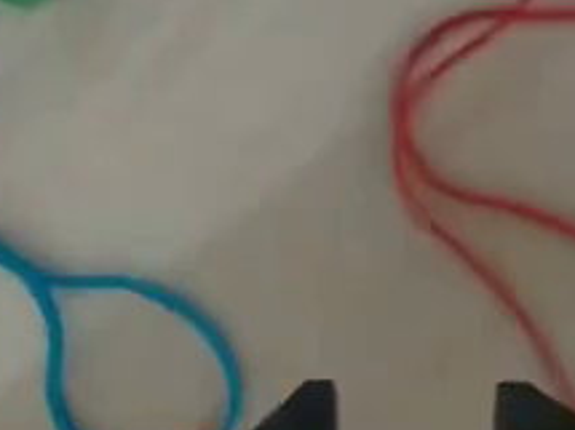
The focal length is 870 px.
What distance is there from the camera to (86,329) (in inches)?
6.95

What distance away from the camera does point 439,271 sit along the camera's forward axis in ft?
0.545

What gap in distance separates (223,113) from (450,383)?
0.069 meters

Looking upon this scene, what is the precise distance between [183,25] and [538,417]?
4.11 inches

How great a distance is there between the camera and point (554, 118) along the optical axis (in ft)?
0.522

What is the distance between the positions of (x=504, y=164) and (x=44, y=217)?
0.090 meters

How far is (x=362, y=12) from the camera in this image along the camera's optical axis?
0.161m

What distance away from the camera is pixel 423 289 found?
0.547ft

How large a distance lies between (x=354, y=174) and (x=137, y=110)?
0.142 feet

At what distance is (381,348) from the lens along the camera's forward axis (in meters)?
0.170

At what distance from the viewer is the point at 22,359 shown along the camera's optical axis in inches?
7.07

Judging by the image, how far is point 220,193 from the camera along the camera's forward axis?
16.9cm

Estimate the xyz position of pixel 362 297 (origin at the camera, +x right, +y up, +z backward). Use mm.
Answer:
(15, -16, -169)

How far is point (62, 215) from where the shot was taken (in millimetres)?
174

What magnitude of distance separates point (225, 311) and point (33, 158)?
4.8 cm

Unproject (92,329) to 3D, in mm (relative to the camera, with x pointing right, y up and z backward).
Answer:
(-40, -24, -176)

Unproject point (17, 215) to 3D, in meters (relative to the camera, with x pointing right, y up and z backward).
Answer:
(-0.054, 0.000, -0.175)
